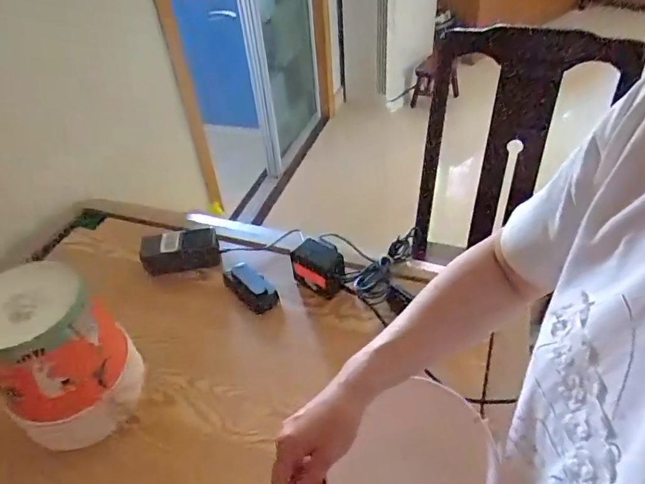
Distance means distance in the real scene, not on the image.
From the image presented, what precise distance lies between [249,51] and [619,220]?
258.3 centimetres

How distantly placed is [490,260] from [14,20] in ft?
2.352

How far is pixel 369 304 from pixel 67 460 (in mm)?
466

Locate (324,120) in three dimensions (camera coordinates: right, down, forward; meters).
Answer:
(0.013, -0.717, 2.870)

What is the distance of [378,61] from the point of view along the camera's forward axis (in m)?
2.719

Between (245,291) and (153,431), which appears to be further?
(245,291)

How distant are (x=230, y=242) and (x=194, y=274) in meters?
0.092

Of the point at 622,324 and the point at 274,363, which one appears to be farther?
the point at 274,363

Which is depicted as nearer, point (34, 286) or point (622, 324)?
point (622, 324)

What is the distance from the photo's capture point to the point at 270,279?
2.698ft

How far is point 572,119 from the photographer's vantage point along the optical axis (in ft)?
3.671

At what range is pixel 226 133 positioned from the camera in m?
2.750

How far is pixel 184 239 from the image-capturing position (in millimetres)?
861

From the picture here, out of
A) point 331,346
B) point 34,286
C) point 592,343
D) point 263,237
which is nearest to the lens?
point 592,343

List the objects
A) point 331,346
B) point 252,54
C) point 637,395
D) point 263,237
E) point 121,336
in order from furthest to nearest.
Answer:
point 252,54, point 263,237, point 331,346, point 121,336, point 637,395

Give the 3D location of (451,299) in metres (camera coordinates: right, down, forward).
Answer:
(0.127, 0.057, 0.482)

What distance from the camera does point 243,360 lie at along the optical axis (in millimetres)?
727

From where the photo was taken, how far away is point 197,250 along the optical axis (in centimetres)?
85.2

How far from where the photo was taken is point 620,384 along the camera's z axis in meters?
0.277

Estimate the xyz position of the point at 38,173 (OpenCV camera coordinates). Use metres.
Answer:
(-0.568, -0.137, 0.977)

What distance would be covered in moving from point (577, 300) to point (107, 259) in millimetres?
814

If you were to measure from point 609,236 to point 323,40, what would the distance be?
2.604 m

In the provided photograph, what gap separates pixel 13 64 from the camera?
773 mm
